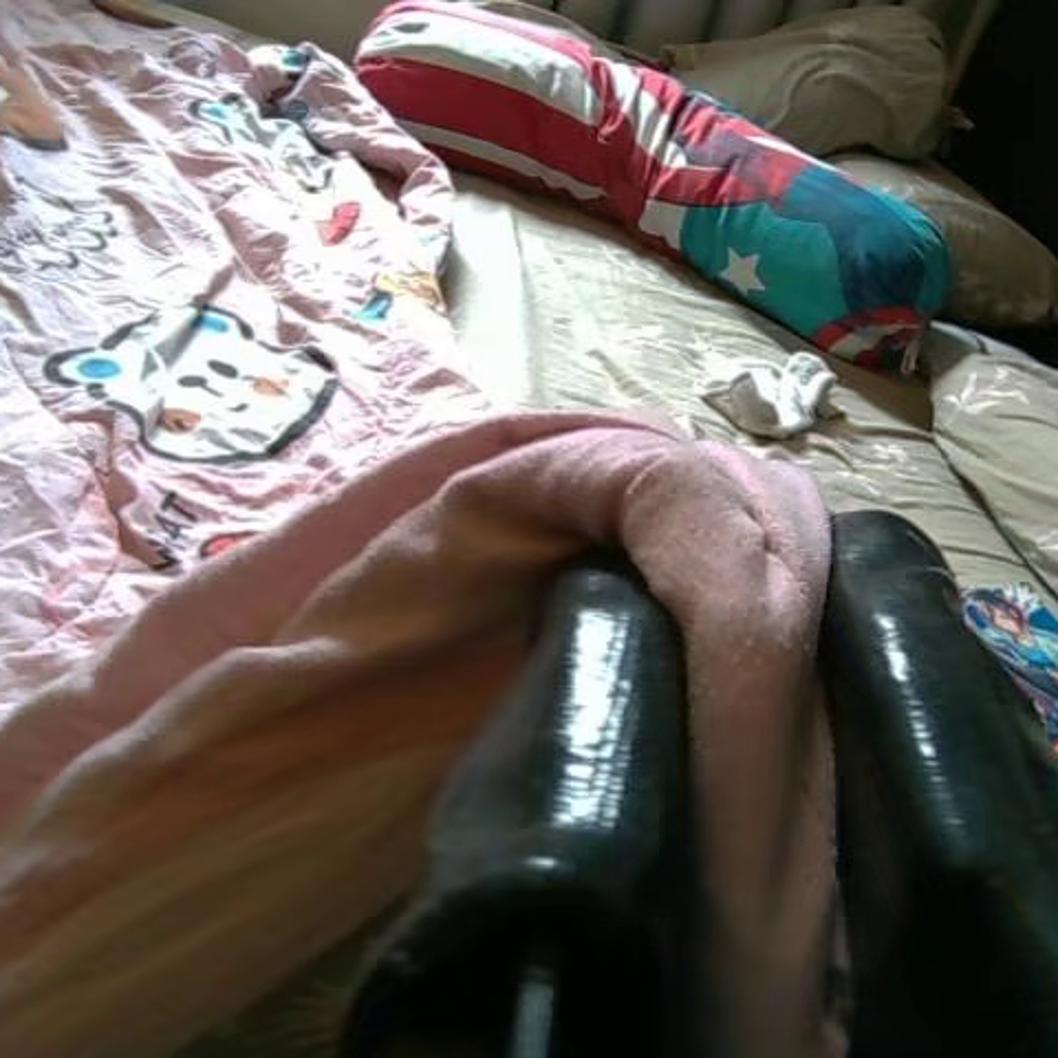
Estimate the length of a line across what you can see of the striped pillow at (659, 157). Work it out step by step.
Real size ≈ 19.8 cm
Edge pixels: (626, 225), (693, 91)
Size in the image = √((693 - 626)² + (225 - 91)²) = 150 px
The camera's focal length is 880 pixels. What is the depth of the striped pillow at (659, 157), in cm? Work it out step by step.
Distance = focal length · real size / size in the image = 880 · 19.8 / 150 = 116.2 cm
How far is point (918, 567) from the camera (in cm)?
7.9
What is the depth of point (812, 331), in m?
1.104
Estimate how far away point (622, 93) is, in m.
1.161
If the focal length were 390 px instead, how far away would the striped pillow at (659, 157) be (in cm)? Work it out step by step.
Distance = focal length · real size / size in the image = 390 · 19.8 / 150 = 51.5 cm
